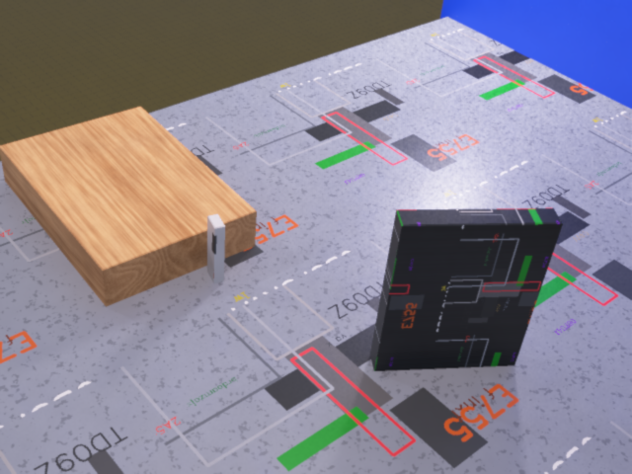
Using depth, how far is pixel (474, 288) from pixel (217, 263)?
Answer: 8.5 inches
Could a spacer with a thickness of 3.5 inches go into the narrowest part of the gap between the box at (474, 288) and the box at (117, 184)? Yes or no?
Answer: yes
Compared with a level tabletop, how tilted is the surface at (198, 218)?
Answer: 0 deg
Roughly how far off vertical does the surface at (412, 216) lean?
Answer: 90 deg
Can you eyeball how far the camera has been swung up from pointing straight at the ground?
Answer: 52 deg
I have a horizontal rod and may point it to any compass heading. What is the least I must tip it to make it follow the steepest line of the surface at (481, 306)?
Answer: 90 deg
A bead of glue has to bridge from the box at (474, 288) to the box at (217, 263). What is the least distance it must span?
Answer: 5.6 inches
